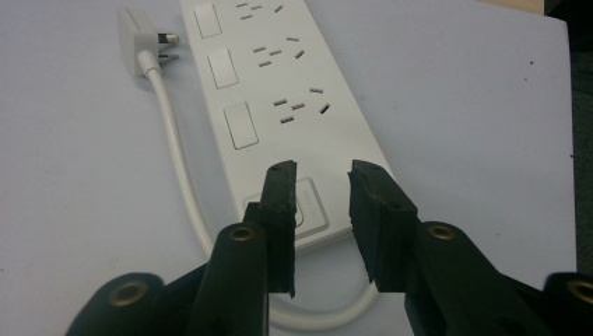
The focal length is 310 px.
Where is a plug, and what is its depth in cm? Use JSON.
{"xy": [140, 38], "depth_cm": 19.3}
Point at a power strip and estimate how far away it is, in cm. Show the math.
Pixel: (284, 112)
Edge pixels: (216, 134), (350, 93)
Span in pixels = sqrt((350 - 216)^2 + (134 - 93)^2) = 140 px
Actual span ≈ 8.2 cm
Distance from the camera = focal length * actual span / span in pixels = 310 * 8.2 / 140 = 18.2 cm
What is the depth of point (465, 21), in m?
0.234
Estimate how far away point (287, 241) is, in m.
0.079
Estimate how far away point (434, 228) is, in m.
0.074
